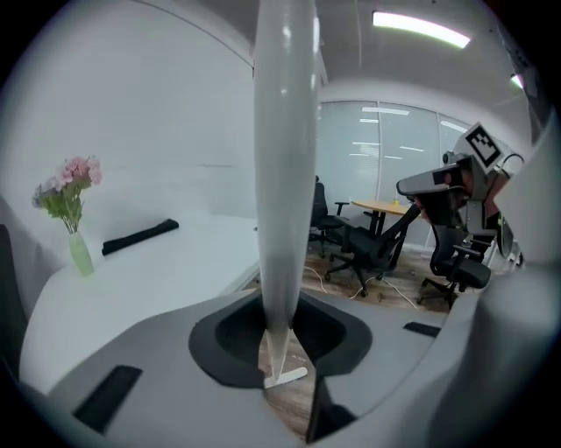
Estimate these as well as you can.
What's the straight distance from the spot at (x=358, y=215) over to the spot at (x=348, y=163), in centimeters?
~89.4 cm
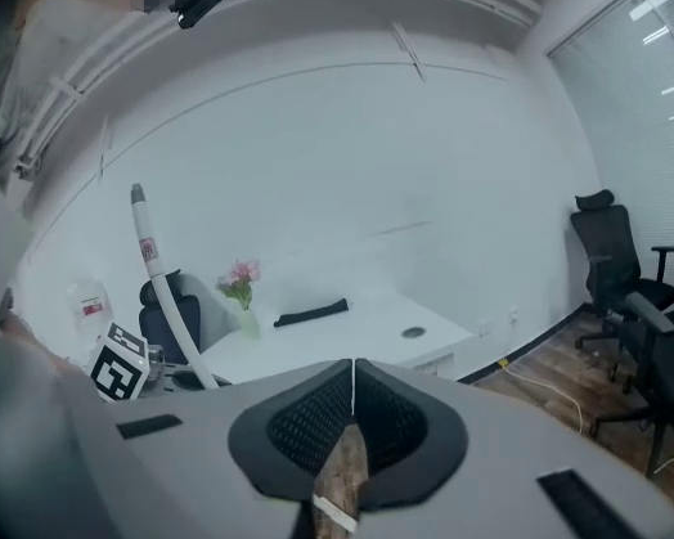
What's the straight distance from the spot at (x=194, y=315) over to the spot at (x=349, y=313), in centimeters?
~74.1 cm
